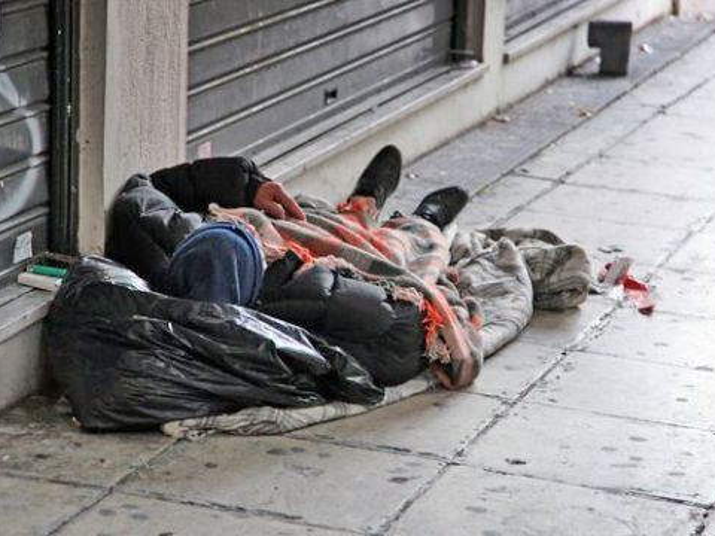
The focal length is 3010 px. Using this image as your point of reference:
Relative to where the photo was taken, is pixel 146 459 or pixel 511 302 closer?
pixel 146 459

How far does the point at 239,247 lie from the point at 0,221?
0.76 m

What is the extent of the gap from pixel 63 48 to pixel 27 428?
1285mm

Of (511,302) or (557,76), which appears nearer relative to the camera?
(511,302)

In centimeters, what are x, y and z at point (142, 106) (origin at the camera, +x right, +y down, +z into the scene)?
(-74, -55, 1028)

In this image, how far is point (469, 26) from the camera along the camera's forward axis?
16.2m

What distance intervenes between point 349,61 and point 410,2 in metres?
1.23

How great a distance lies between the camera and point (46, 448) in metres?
8.91

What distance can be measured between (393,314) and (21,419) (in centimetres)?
129

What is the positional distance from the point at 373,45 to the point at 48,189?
4729mm

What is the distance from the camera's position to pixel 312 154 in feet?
41.7

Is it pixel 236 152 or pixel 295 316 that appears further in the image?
pixel 236 152

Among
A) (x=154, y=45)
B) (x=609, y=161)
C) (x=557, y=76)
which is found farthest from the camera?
(x=557, y=76)

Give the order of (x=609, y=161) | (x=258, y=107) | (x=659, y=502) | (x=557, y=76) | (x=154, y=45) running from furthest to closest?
1. (x=557, y=76)
2. (x=609, y=161)
3. (x=258, y=107)
4. (x=154, y=45)
5. (x=659, y=502)

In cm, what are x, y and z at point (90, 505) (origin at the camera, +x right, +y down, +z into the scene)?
(-73, 65, 825)

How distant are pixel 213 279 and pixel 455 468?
1027mm

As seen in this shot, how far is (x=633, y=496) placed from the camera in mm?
8609

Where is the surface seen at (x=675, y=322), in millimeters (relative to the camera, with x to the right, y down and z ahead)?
(1198, 205, 11356)

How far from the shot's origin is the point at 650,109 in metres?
17.5

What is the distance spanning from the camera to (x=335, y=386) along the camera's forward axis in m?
9.49

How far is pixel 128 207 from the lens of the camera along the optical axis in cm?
998

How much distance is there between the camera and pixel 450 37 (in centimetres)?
1618

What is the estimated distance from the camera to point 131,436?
29.9 feet
